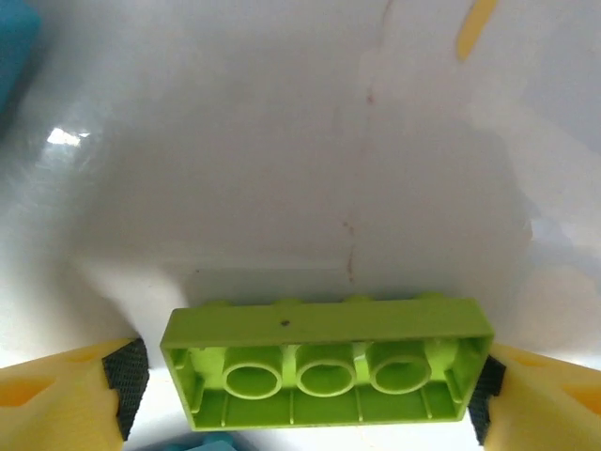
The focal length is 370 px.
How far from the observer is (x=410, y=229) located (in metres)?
0.072

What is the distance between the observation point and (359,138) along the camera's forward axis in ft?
0.203

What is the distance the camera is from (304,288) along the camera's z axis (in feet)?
0.262

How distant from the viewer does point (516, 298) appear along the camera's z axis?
0.084m

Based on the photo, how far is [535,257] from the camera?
77mm

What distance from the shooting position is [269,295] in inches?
3.17

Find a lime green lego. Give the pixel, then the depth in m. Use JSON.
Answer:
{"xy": [324, 366], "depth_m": 0.084}

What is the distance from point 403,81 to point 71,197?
0.200ft

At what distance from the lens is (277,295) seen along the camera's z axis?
0.081 m

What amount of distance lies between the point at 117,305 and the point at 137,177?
0.034 meters

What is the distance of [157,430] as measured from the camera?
112 mm

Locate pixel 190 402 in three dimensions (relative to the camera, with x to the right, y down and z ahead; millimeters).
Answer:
(-24, 39, 82)

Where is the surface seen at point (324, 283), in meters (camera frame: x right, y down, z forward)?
(0.006, 0.012, 0.079)

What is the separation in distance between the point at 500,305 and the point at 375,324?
3.4cm

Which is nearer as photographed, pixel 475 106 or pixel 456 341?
pixel 475 106

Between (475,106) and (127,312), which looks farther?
(127,312)

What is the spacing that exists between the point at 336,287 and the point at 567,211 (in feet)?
0.157
